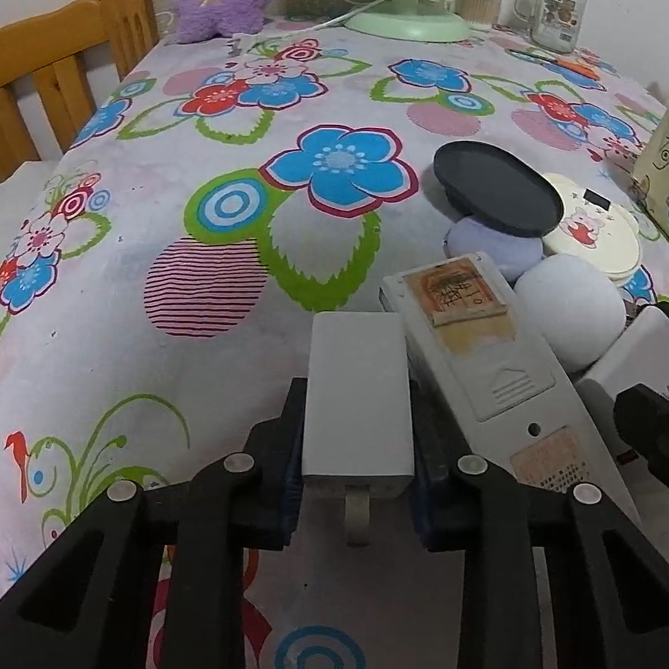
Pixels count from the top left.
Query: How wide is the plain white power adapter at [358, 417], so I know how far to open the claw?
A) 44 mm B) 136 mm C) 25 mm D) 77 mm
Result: C)
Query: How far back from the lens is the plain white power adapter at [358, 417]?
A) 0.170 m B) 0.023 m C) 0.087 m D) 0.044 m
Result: C)
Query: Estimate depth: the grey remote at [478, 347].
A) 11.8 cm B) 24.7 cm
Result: A)
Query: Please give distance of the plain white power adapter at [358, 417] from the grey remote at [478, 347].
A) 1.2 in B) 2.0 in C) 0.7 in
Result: B)
